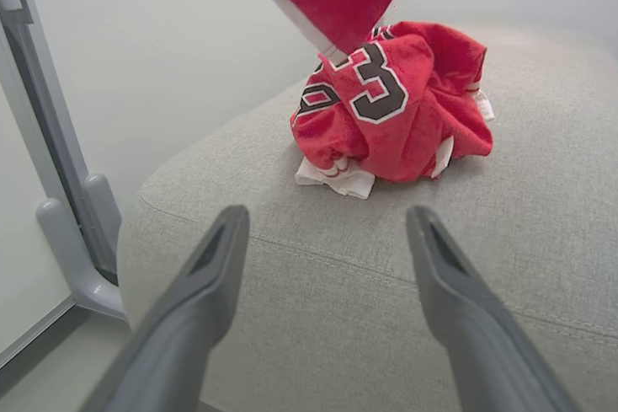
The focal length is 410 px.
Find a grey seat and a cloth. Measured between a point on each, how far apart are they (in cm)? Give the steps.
Grey seat: pixel (573, 215), depth ~ 31.0 cm
Cloth: pixel (386, 109), depth ~ 30.4 cm
Gap across the image ~ 16.3 cm
Depth gap = 31.0 - 30.4 = 0.6 cm
Distance = sqrt(gap across the image**2 + depth gap**2) = sqrt(16.3**2 + 0.6**2) = 16.3 cm
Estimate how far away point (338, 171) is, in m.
0.334
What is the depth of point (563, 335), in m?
0.253
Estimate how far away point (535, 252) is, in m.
0.286
